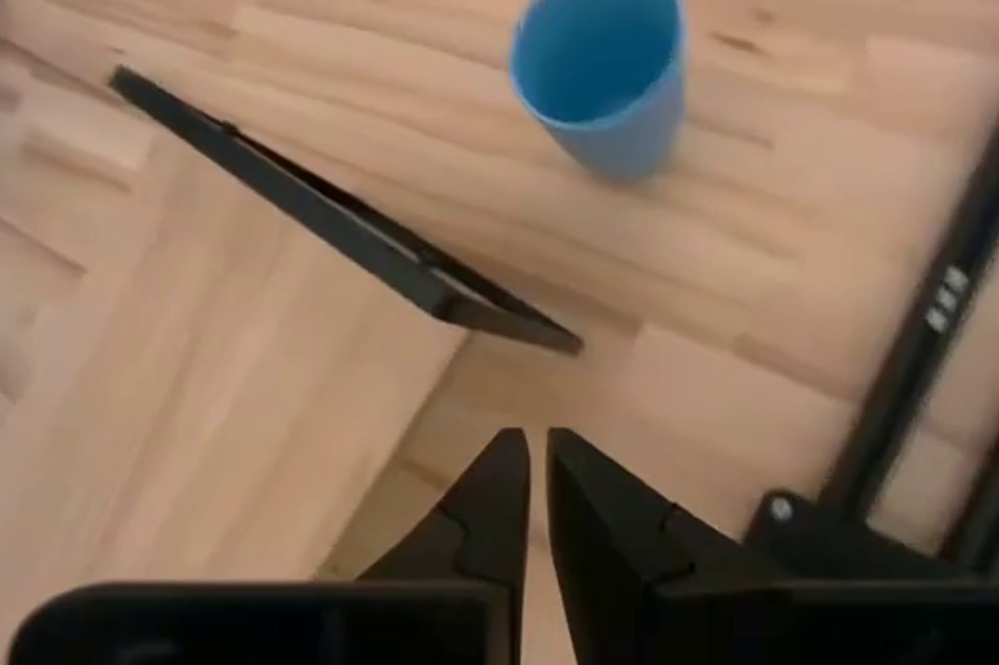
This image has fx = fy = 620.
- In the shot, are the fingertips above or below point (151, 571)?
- The fingertips appear above point (151, 571) in the shot.
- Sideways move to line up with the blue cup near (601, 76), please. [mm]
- About 54 millimetres to the right.
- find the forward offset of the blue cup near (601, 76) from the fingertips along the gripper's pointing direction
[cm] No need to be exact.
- Around 29 centimetres forward.
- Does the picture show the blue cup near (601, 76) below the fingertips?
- No.
